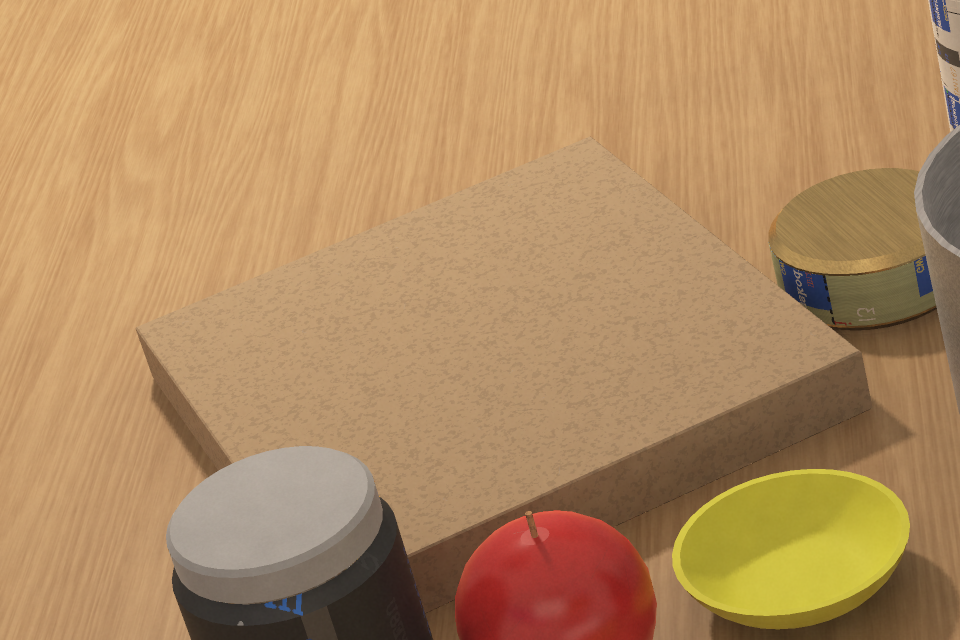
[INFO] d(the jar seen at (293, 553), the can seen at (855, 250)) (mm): 339
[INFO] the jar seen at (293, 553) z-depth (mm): 920
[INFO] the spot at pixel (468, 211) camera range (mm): 1278
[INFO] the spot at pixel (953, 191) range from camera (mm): 1098
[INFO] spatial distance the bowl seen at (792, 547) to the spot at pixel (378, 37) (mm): 587
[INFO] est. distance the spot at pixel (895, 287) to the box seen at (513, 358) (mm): 163
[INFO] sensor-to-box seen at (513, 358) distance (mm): 1156
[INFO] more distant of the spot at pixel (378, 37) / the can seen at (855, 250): spot at pixel (378, 37)
